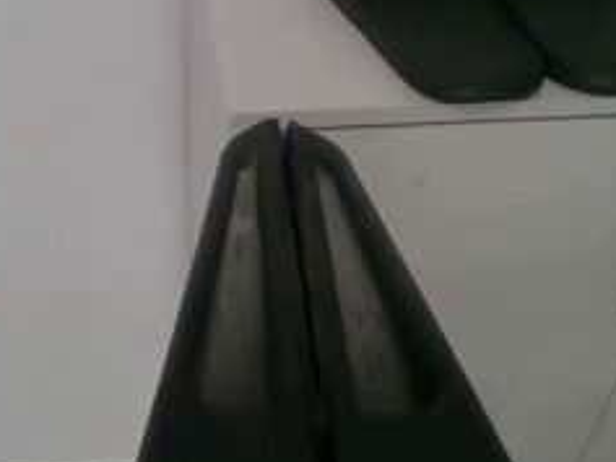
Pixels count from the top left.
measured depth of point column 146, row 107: 0.62 meters
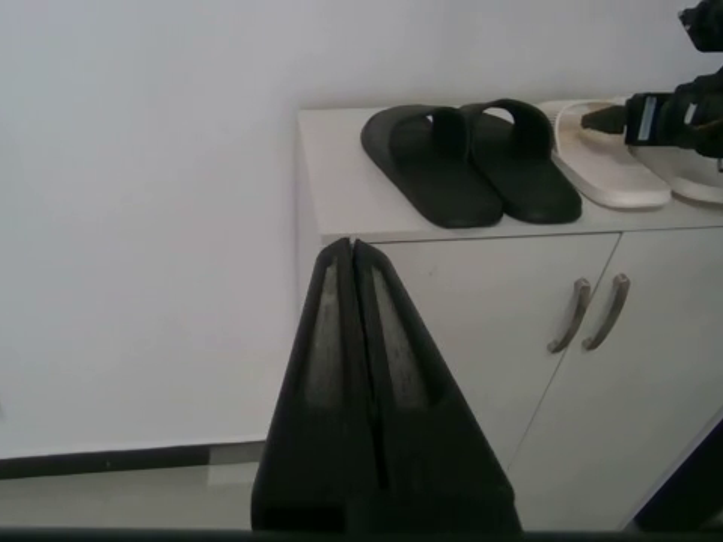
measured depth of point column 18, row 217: 0.55 meters
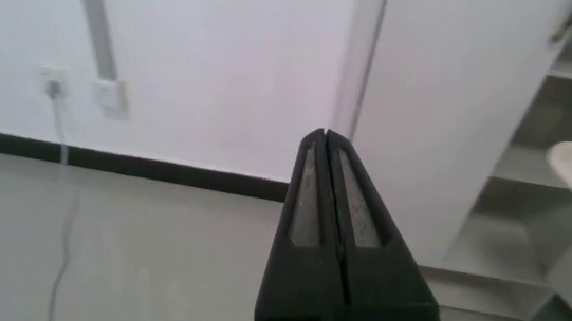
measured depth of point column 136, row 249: 0.77 meters
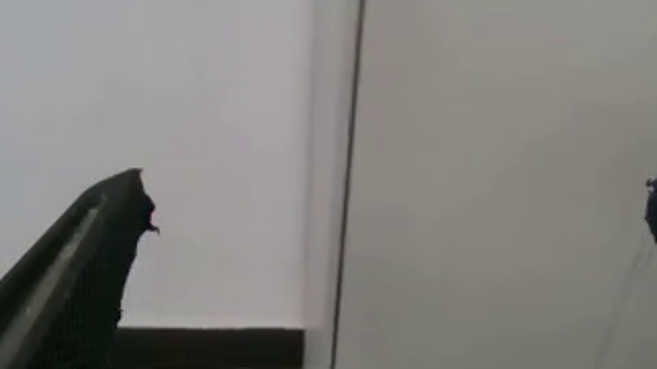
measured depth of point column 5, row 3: 0.61 meters
